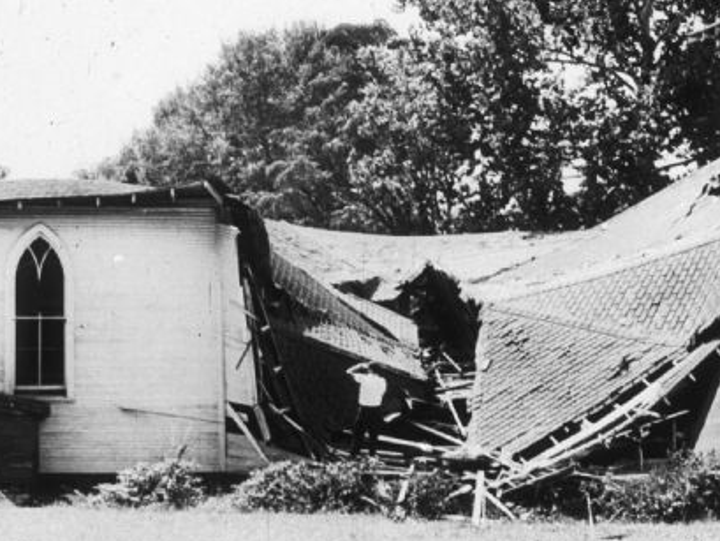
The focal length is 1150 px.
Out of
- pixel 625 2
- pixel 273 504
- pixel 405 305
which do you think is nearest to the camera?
pixel 273 504

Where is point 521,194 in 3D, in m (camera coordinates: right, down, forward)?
(5.20, -2.43, 36.89)

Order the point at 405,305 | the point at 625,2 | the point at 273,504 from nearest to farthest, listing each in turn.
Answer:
the point at 273,504, the point at 405,305, the point at 625,2

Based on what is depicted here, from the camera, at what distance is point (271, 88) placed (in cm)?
5357

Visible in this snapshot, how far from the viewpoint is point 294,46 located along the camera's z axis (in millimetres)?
53272

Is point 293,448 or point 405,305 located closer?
point 293,448

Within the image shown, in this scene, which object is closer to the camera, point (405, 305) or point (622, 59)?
point (405, 305)

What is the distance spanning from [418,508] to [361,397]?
4127 millimetres

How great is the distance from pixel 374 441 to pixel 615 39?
19.7m

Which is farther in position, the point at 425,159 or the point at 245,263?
the point at 425,159

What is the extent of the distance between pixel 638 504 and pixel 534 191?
66.4 feet

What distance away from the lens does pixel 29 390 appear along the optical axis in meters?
19.8

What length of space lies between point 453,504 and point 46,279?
8157 millimetres

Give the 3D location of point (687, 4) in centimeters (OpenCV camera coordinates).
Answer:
(982, -798, 3431)

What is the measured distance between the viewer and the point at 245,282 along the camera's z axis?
2005 centimetres

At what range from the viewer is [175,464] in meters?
18.4

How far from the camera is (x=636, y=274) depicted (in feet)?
69.6

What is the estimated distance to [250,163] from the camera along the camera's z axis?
53837 millimetres

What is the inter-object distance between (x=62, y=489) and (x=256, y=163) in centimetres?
3465

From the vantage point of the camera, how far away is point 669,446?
18.6 meters

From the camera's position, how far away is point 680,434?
60.9ft

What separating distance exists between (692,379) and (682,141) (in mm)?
18440

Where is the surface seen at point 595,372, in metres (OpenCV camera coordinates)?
(3.81, 1.65, 18.54)
